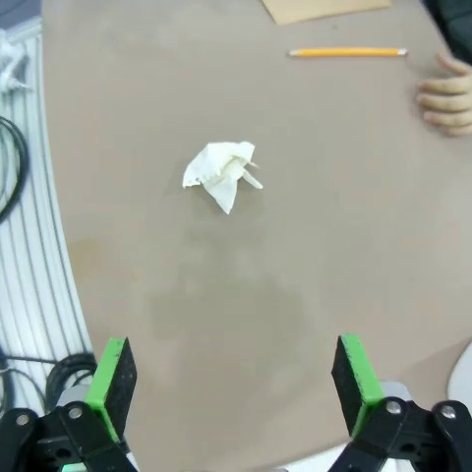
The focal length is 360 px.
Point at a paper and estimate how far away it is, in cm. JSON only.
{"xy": [216, 169], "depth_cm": 36.0}
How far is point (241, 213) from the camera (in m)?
0.40
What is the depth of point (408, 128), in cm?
41.9
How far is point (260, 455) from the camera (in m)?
0.38
